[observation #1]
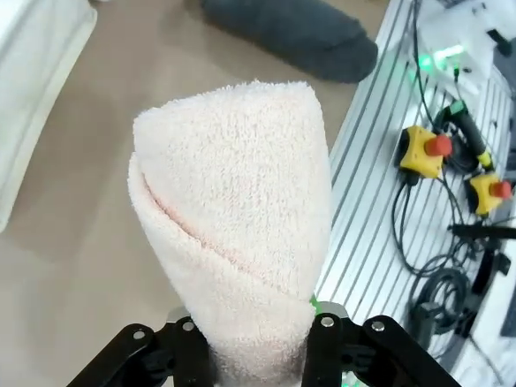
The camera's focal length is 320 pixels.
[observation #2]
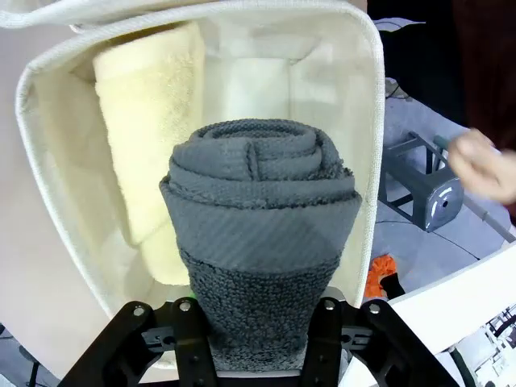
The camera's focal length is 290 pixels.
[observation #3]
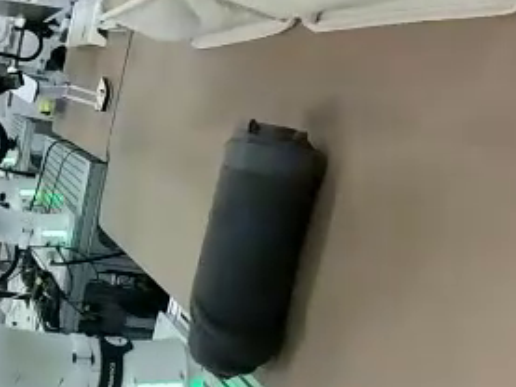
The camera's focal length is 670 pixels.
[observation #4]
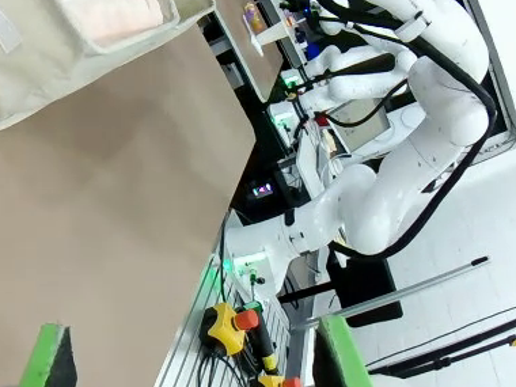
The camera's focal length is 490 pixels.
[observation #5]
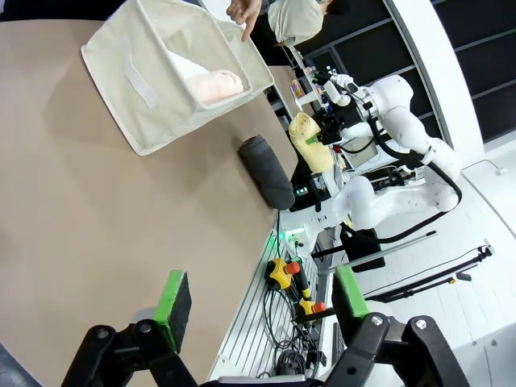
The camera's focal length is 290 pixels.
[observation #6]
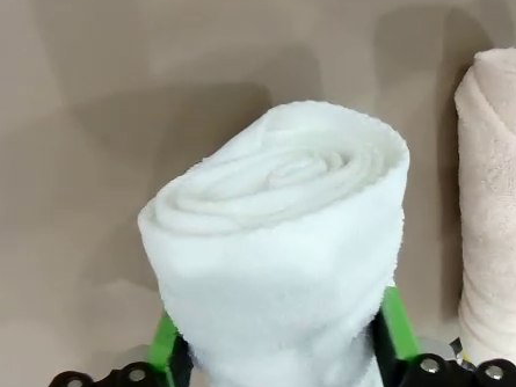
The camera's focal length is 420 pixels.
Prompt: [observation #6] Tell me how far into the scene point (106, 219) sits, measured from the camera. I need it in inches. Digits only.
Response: 5.6

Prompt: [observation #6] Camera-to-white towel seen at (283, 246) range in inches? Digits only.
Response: 3.8

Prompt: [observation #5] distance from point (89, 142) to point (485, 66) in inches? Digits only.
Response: 194.1

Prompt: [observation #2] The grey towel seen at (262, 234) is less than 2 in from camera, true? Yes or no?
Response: No

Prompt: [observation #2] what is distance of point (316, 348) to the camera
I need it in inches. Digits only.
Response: 3.3

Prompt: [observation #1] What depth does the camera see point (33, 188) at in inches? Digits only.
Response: 11.3

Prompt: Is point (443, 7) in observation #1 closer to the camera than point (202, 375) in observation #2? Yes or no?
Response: No

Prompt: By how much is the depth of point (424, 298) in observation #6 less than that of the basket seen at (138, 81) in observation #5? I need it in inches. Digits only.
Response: 4.8

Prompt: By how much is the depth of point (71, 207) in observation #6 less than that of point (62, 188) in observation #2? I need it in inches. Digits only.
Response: 1.1

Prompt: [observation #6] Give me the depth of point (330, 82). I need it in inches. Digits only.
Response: 6.5

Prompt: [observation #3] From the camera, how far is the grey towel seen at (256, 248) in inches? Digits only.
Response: 20.6

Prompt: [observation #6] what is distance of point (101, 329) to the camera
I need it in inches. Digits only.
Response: 6.1

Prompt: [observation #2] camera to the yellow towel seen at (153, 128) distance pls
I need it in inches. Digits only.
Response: 7.1

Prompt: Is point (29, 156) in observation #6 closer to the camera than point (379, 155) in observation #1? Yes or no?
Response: Yes

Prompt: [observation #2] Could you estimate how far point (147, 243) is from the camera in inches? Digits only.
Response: 9.1

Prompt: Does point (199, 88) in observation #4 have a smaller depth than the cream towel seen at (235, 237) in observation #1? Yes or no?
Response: No

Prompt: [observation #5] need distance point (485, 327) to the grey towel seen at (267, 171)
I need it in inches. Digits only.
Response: 90.3

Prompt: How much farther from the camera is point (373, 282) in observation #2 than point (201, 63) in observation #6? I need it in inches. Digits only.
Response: 66.0

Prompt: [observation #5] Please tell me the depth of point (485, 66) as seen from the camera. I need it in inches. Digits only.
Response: 122.4

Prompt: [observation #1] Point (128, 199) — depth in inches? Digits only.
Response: 12.3

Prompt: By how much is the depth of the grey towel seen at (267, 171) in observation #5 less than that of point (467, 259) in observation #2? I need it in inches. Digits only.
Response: 50.2

